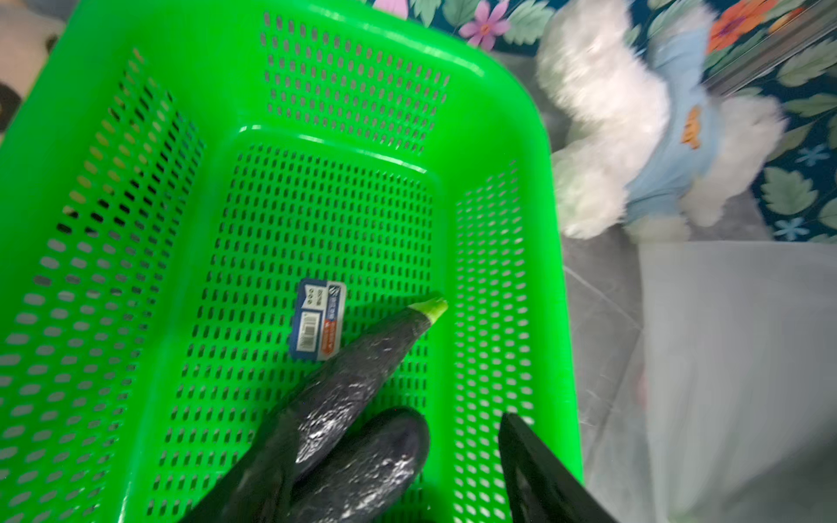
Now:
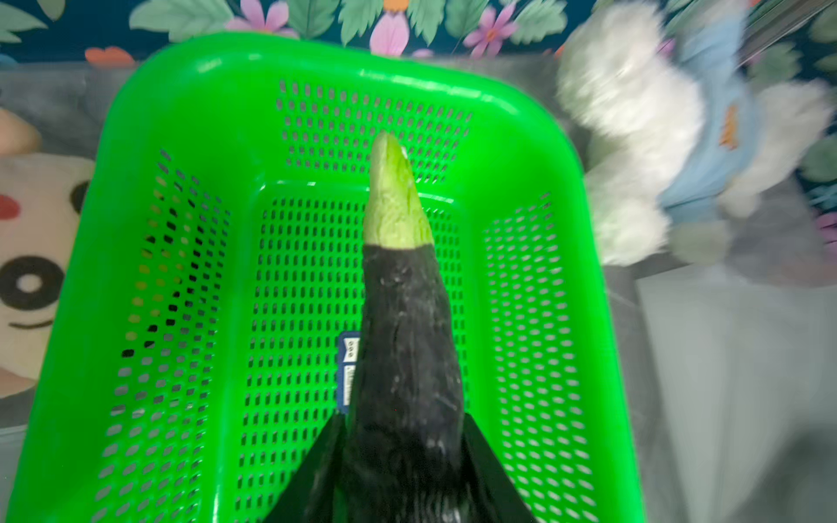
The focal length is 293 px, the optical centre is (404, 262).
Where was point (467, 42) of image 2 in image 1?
[463, 32]
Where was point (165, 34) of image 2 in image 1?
out of view
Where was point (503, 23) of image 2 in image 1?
[496, 19]
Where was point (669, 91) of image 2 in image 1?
[638, 84]
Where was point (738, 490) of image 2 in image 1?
[686, 483]
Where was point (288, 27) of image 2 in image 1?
out of view
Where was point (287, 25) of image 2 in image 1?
out of view
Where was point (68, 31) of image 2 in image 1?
out of view
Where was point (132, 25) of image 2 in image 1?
out of view
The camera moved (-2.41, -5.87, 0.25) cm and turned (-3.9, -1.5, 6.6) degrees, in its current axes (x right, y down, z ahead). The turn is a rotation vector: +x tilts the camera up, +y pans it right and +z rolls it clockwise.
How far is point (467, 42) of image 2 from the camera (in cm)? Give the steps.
Same point in image 1: (463, 32)
Lens distortion: small, but non-square pixels can throw off triangulation
Depth by eye ≈ 33.5 cm
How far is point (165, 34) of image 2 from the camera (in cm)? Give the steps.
Same point in image 1: out of view, so can't triangulate
Depth by eye ≈ 24.8 cm
